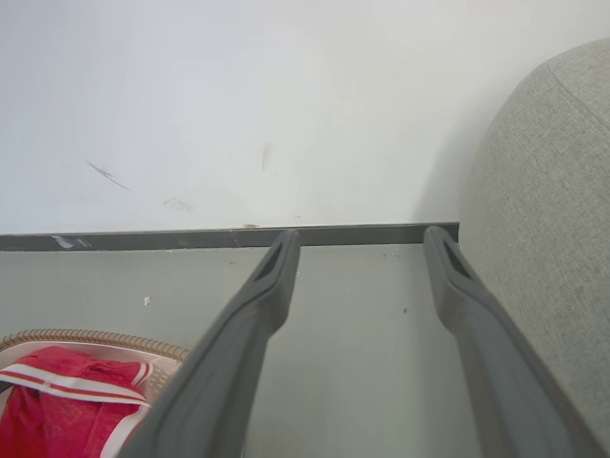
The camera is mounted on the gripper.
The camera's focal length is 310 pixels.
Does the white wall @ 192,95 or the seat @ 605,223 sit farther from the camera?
The white wall
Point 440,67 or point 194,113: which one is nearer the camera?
Point 440,67
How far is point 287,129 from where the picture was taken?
408 millimeters
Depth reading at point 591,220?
146 millimeters
